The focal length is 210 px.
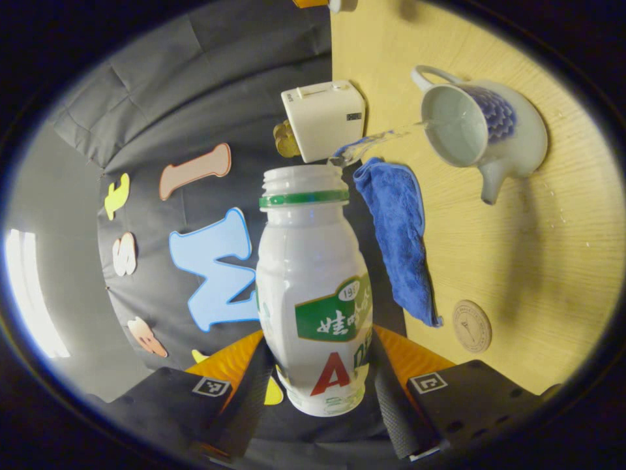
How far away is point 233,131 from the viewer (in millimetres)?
450

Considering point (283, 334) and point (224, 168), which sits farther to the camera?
point (224, 168)

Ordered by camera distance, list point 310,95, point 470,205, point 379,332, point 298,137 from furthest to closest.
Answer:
point 298,137, point 310,95, point 470,205, point 379,332

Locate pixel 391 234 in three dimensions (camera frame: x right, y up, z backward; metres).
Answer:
(0.142, 0.001, -0.359)

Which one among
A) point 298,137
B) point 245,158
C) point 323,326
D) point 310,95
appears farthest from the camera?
point 245,158

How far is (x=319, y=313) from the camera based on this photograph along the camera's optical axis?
0.074m

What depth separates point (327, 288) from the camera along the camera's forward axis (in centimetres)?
7.5

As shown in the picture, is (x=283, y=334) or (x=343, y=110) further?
(x=343, y=110)

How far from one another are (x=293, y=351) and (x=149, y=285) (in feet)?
2.369

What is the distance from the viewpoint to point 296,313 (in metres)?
0.075

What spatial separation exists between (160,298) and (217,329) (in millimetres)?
238

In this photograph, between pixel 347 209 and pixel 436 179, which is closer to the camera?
pixel 436 179

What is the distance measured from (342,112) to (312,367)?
0.392 metres

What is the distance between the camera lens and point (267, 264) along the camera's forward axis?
83mm

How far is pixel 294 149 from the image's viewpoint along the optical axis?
44.4 centimetres

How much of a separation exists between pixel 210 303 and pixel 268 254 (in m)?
0.557

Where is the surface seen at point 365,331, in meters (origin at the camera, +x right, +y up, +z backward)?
(0.026, -0.054, -0.091)

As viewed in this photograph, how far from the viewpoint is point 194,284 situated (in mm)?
513

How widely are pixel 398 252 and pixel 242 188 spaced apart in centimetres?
39.9

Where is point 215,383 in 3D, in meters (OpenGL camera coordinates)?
(-0.040, -0.069, -0.057)

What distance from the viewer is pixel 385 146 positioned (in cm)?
32.6

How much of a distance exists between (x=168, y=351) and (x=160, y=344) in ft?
0.147

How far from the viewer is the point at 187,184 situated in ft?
1.678
